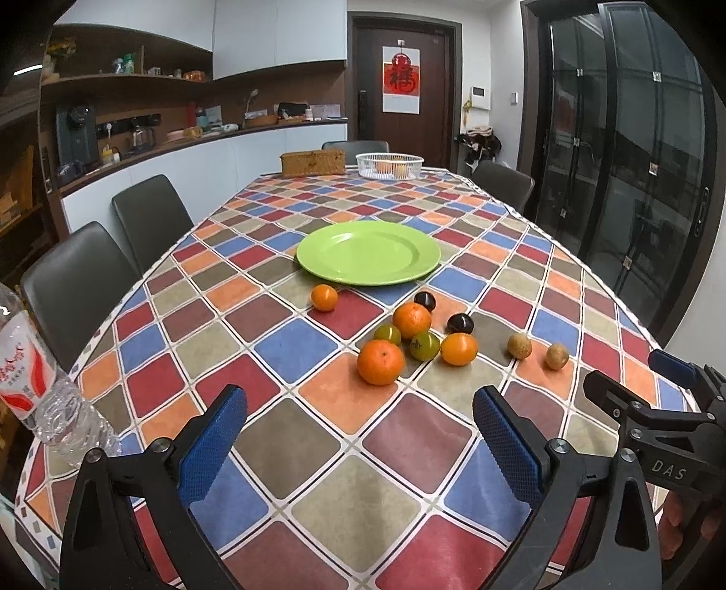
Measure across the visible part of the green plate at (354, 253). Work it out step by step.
Actual size: about 21.8 cm
Opposite edges: (296, 253), (440, 253)
Size in the image = 440 - 296 = 144 px
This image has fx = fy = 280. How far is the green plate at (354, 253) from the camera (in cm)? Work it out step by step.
Depth = focal length * actual size / size in the image = 280 * 21.8 / 144 = 42.4 cm
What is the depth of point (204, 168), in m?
1.362
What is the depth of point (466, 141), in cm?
188.2
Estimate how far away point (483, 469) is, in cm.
17.3
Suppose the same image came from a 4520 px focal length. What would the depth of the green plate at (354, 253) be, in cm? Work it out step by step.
Depth = focal length * actual size / size in the image = 4520 * 21.8 / 144 = 684.3 cm
